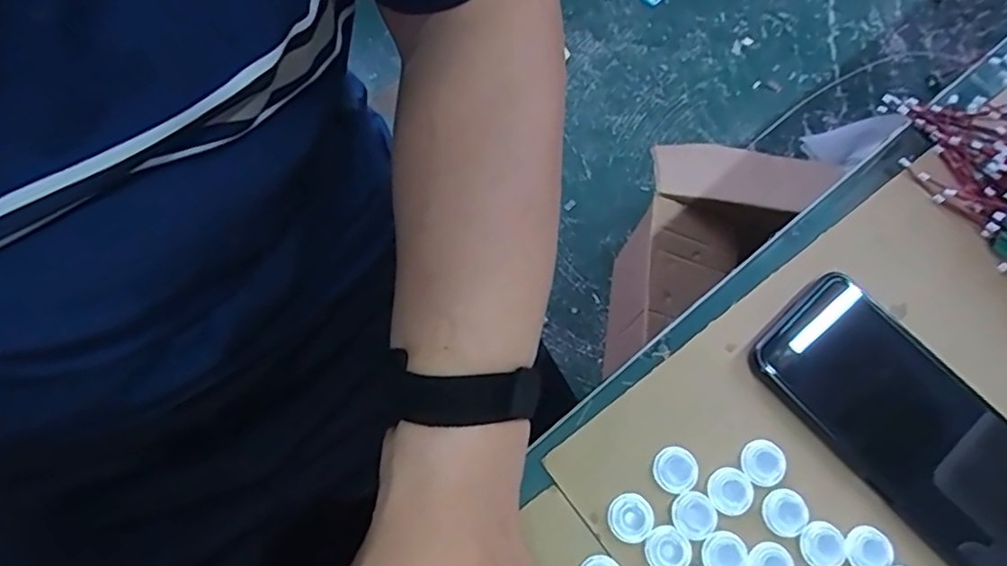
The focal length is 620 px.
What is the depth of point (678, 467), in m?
0.317
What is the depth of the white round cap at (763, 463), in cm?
32.2
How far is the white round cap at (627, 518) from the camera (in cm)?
31.2
